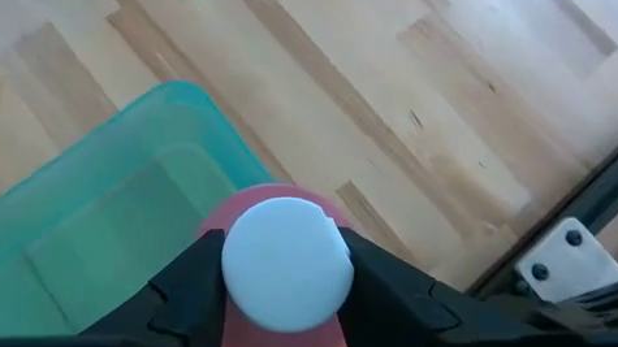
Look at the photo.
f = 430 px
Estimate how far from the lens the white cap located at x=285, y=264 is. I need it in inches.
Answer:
approx. 3.5 inches
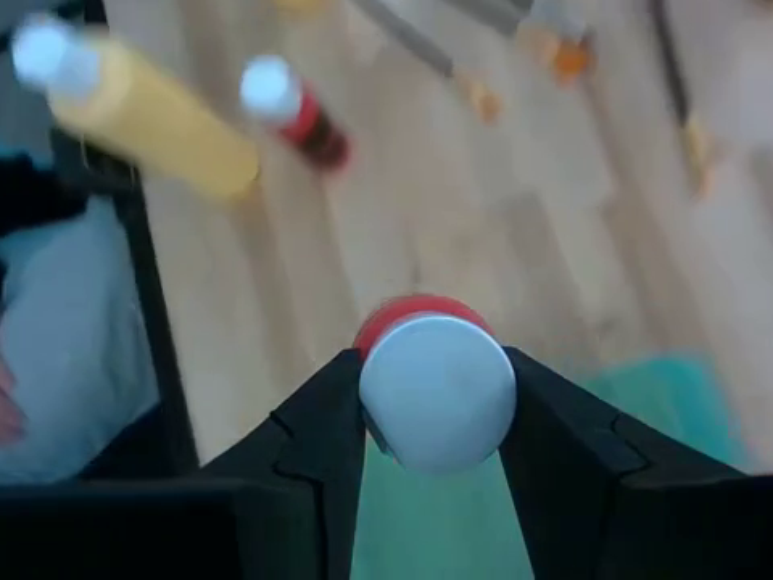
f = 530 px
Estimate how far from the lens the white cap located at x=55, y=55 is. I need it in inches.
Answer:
approx. 8.8 inches
